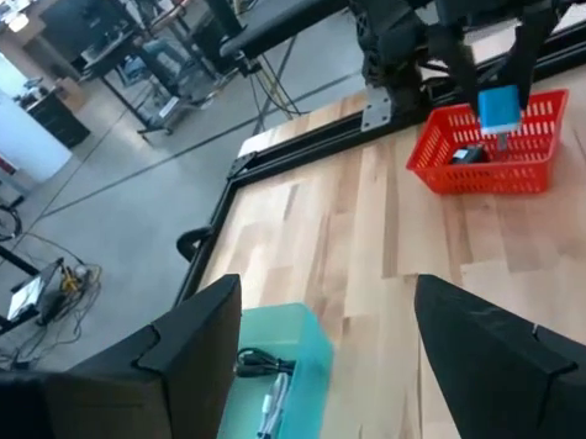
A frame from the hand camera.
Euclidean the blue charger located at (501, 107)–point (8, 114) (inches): 182
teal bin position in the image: (280, 361)
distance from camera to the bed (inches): can't see any bed
